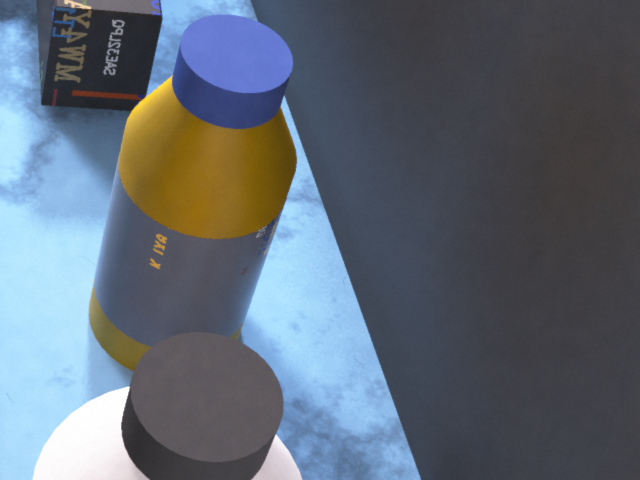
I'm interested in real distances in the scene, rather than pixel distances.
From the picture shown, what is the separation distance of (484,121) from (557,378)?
0.245ft

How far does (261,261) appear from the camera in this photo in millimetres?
404

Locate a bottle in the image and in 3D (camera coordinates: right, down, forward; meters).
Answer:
(196, 192), at (-0.033, -0.013, 0.367)

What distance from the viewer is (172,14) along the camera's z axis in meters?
0.540

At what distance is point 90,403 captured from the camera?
0.303 m

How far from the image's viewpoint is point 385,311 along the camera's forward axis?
446 millimetres

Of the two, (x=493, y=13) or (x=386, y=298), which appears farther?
(x=386, y=298)

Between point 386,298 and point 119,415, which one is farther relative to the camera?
point 386,298

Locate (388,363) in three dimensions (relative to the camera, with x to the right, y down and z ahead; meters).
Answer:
(0.022, 0.040, 0.446)

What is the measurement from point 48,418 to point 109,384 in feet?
0.074

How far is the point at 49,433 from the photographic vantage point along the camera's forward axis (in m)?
0.405

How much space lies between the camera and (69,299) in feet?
1.437

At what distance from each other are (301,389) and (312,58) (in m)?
0.127

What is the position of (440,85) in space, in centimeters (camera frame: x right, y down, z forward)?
(3.5, -4.5, 40.1)

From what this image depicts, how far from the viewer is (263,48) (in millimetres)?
364

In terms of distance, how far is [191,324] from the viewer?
0.407 metres

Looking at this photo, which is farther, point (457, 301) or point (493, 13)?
point (457, 301)
